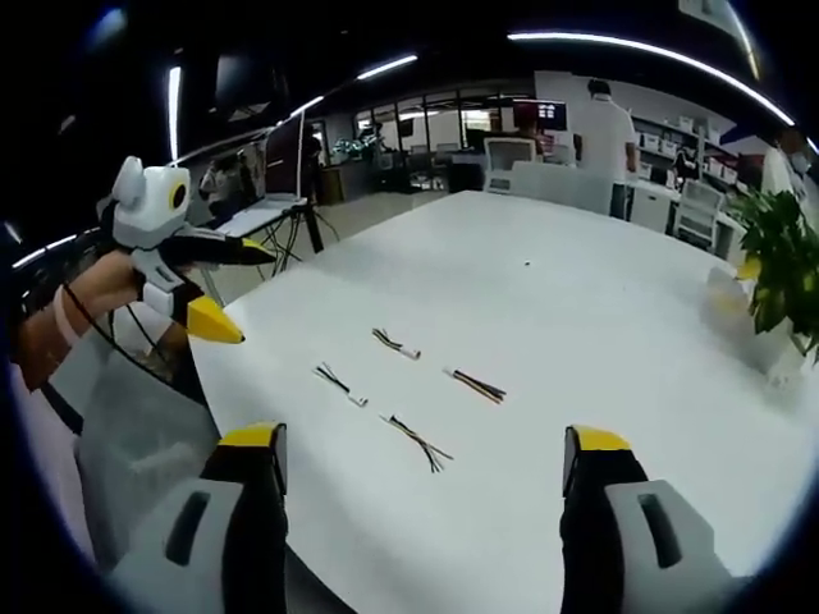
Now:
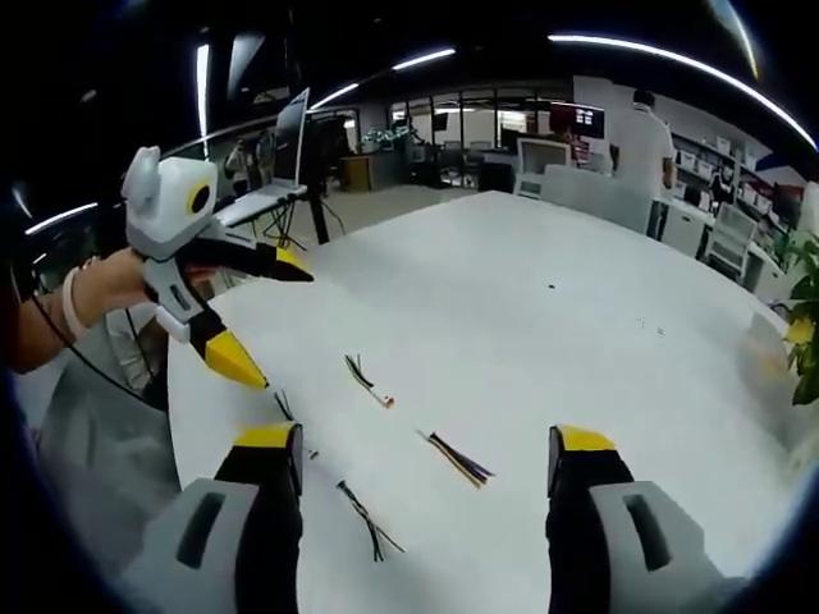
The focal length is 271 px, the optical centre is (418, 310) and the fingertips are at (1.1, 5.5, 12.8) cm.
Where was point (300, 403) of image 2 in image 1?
[341, 370]
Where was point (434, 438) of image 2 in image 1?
[457, 373]
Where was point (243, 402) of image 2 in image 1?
[287, 378]
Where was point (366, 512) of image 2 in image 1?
[418, 436]
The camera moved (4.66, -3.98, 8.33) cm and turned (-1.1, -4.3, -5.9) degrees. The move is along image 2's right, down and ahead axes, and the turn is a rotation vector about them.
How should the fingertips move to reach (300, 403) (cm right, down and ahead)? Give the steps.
In image 1: (341, 370)
Lens distortion: too large to triangulate
Estimated depth ~ 25.9 cm
Right of the camera ~ -12.7 cm
Down from the camera ~ 10.0 cm
Offset = (right, down, depth) - fingertips = (-12.7, 10.0, 25.9) - (1.1, 5.5, 12.8) = (-13.8, 4.5, 13.1) cm
Between the fingers? no
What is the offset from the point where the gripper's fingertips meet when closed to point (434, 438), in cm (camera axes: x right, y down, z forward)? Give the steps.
In image 1: (457, 373)
Lens distortion: too large to triangulate
Estimated depth ~ 22.3 cm
Right of the camera ~ 1.4 cm
Down from the camera ~ 11.4 cm
Offset = (right, down, depth) - fingertips = (1.4, 11.4, 22.3) - (1.1, 5.5, 12.8) = (0.3, 5.9, 9.5) cm
Between the fingers? no
